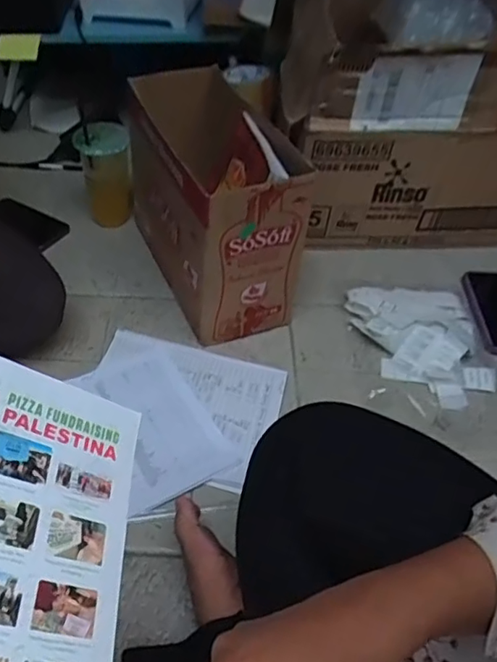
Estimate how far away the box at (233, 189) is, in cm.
78.4
